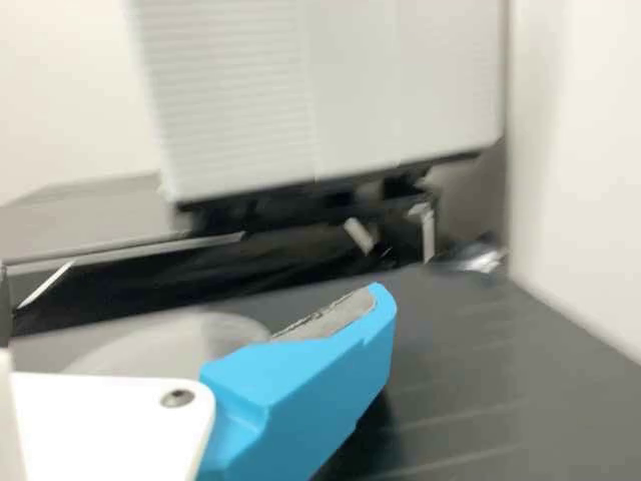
camera distance: point (216,23) less than point (404,279)? (yes/no)
=> no
camera distance: point (445,345) less than point (171,95)? (yes/no)
=> yes
camera distance: point (581,412) less than point (145,300)? (yes/no)
=> yes
depth of point (478,59)
Answer in a sentence.
=> Point (478,59) lies at roughly 465 mm from the camera.
Give an estimate of the distance between point (171,95) and point (581,412). Answer in a sentence.
=> Measured point to point, point (171,95) and point (581,412) are 321 mm apart.
How distant is point (216,23) from point (404,279)? Answer in a sentence.
=> The actual distance between point (404,279) and point (216,23) is close to 231 mm.
